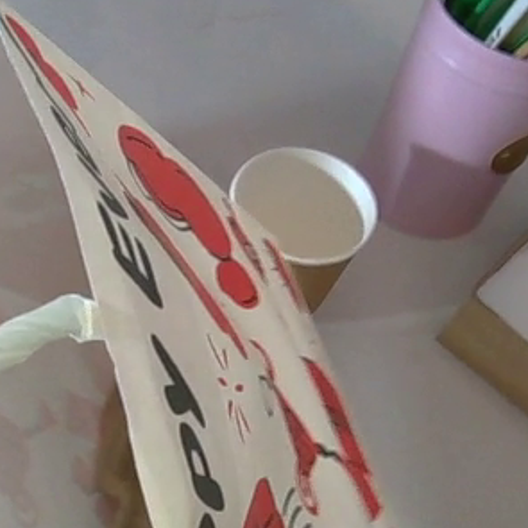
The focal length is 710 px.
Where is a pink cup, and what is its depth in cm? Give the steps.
Location: (468, 111)
Endpoints: (389, 100), (524, 156)
Apparent span = √((524 - 389)² + (156 - 100)²) = 146 px
Physical span ≈ 9.6 cm
Depth = focal length × physical span / apparent span = 710 × 9.6 / 146 = 46.7 cm
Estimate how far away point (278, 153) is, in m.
0.43
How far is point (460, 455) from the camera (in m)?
0.44
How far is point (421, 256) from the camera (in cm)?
51.6
